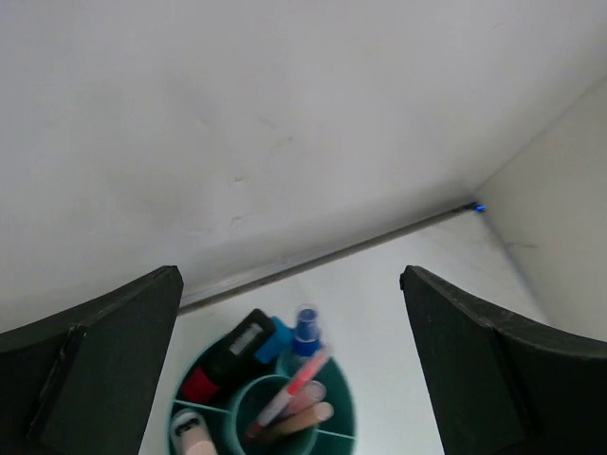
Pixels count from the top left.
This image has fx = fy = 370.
Input: depth of point (x=577, y=48)
Output: 34 centimetres
Input: Not the pixel distance, the real one: how far is point (x=321, y=254) from point (x=577, y=48)?
Output: 34 centimetres
Input: does point (x=529, y=103) exceed 22 centimetres in distance from the camera
Reply YES or NO.
Output: YES
